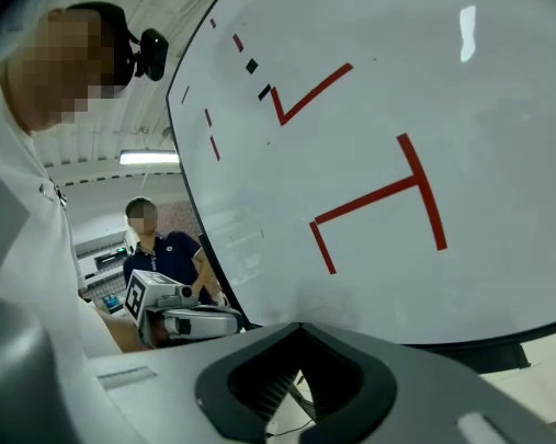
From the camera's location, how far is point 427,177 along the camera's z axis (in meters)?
0.118

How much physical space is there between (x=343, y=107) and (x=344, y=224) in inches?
5.32

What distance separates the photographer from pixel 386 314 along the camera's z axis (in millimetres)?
170

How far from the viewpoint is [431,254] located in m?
0.125

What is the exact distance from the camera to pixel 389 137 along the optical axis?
0.134 meters

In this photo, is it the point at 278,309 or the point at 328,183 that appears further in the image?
the point at 278,309

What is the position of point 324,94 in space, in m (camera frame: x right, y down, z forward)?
(0.049, -0.153, 0.168)

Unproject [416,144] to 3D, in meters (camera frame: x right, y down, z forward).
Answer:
(0.127, -0.078, 0.118)

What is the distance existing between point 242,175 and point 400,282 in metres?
0.297

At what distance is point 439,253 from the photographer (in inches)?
4.68

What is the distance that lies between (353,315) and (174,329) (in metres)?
0.250

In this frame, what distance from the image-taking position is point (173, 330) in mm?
173

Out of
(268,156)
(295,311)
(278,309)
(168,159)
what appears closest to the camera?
(268,156)

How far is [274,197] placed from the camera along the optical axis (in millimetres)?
260

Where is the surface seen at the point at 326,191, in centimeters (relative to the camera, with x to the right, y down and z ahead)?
(5.9, -3.9, 19.7)

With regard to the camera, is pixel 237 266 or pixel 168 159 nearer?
pixel 237 266

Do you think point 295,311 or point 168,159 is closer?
point 295,311

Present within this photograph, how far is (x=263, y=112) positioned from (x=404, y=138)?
7.81 inches

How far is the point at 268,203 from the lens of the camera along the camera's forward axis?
272 mm

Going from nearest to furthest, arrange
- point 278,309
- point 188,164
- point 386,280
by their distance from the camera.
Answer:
point 386,280
point 278,309
point 188,164

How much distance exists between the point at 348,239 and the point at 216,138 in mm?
328

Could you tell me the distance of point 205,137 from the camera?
1.194ft

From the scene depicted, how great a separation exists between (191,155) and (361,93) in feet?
1.450
